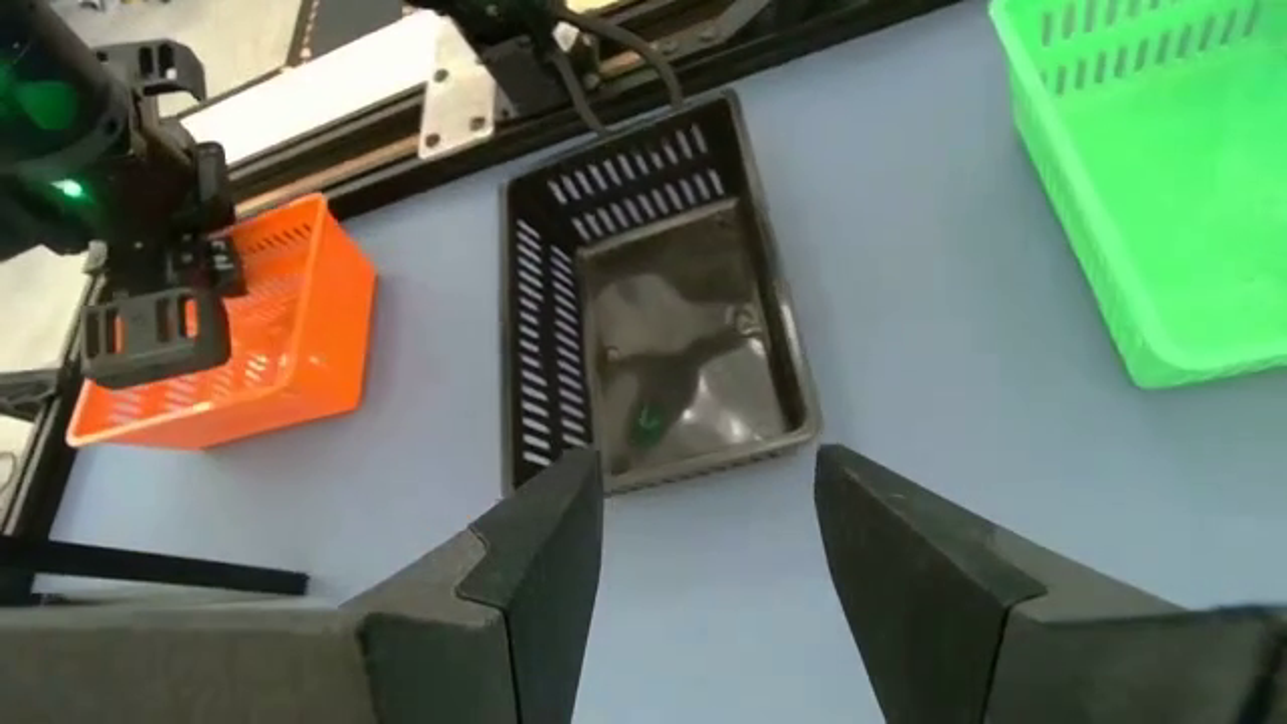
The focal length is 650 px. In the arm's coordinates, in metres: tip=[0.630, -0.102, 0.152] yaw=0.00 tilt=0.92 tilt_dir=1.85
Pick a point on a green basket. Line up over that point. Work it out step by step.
Green basket: pixel (1147, 77)
Where the gripper would land: (821, 612)
Gap right in the image: about 0.149 m
Gap up in the image: about 0.178 m
Image right, in the arm's axes = (cos(yaw), sin(yaw)) = (cos(0.00), sin(0.00)) = (1.000, 0.000)
Image up, in the arm's axes = (-sin(yaw), cos(yaw)) = (0.000, 1.000)
Move = gap right * image right + gap up * image up = 0.149 * (1.000, 0.000) + 0.178 * (0.000, 1.000) = (0.149, 0.178) m
New position = tip + move = (0.630, -0.102) + (0.149, 0.178) = (0.779, 0.076) m
Distance to move = sqrt(0.149^2 + 0.178^2) = 0.232 m
Already lined up (within 0.02 m)? 0.232 >= 0.02, so no
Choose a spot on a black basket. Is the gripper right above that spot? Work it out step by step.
Black basket: pixel (668, 169)
Where the gripper would land: (821, 612)
Gap right in the image: about -0.035 m
Gap up in the image: about 0.178 m
Image right, in the arm's axes = (cos(yaw), sin(yaw)) = (cos(0.00), sin(0.00)) = (1.000, 0.000)
Image up, in the arm's axes = (-sin(yaw), cos(yaw)) = (0.000, 1.000)
Move = gap right * image right + gap up * image up = -0.035 * (1.000, 0.000) + 0.178 * (0.000, 1.000) = (-0.035, 0.178) m
New position = tip + move = (0.630, -0.102) + (-0.035, 0.178) = (0.595, 0.076) m
Distance to move = sqrt((-0.035)^2 + 0.178^2) = 0.181 m
Lined up (within 0.02 m)? 0.181 >= 0.02, so no
